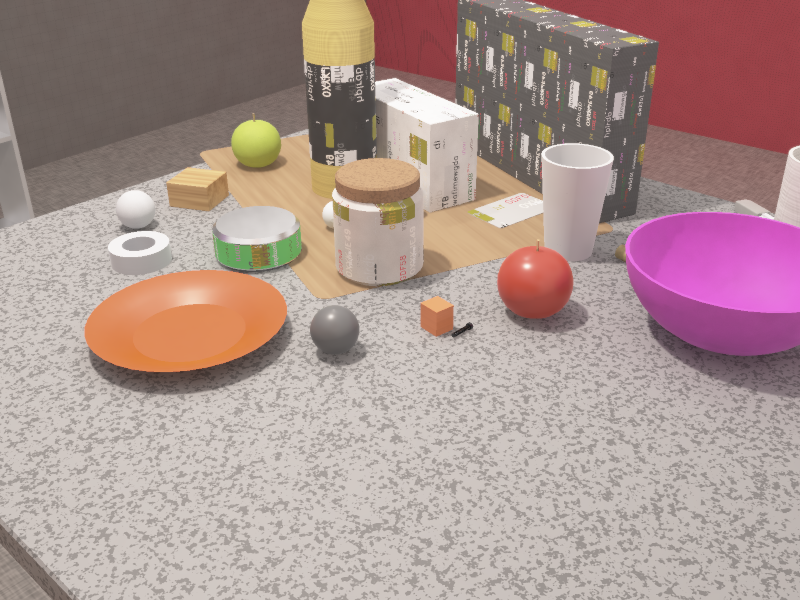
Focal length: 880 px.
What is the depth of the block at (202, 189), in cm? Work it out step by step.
Real span ≈ 6.8 cm
Edges: (167, 185), (228, 192)
Span in the image = √((228 − 167)² + (192 − 185)²) = 61 px
Distance from the camera = focal length × real span / span in the image = 880 × 6.8 / 61 = 98.1 cm
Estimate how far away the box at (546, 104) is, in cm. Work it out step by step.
Real span ≈ 19.5 cm
Edges: (535, 189), (560, 11)
Span in the image = √((560 − 535)² + (189 − 11)²) = 180 px
Distance from the camera = focal length × real span / span in the image = 880 × 19.5 / 180 = 95.3 cm
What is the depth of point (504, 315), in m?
0.764
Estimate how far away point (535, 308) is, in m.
0.731
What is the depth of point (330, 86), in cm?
92.4
